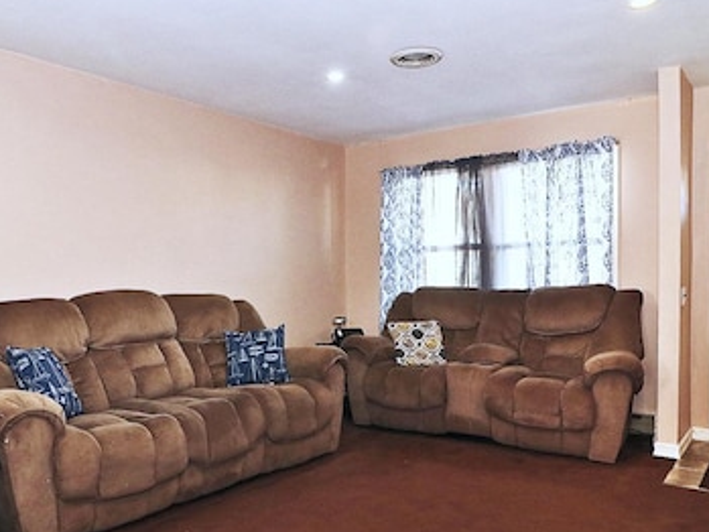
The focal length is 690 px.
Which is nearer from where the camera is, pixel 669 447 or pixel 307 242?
pixel 669 447

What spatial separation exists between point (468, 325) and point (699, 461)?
1.79 meters

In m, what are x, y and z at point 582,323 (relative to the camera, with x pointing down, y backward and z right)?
(0.42, -4.95, 1.56)

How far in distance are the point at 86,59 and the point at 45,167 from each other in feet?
2.10

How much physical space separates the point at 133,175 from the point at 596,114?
3325 mm

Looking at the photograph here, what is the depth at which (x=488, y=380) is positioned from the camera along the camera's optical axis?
468cm

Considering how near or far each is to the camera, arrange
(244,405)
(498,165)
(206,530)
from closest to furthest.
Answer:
(206,530) → (244,405) → (498,165)

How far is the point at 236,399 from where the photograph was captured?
3653 mm

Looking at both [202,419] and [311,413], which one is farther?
[311,413]

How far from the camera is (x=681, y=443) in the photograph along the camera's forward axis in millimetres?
4539

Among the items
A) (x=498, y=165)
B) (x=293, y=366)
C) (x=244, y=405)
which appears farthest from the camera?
(x=498, y=165)

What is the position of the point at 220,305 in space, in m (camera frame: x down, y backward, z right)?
(0.27, -4.56, -0.90)

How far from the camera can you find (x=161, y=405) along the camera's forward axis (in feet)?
11.5

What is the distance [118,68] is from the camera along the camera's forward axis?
399cm

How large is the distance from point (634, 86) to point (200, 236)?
307cm

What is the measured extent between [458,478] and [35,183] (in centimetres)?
291

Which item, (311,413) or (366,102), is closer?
(311,413)

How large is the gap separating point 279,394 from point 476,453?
1.42 meters

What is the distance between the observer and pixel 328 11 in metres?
3.29

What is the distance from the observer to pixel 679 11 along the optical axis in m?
3.50

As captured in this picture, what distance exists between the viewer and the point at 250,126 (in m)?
5.38

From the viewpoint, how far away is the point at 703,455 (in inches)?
176

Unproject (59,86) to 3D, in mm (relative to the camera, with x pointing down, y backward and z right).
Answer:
(-1030, -3930, -1701)
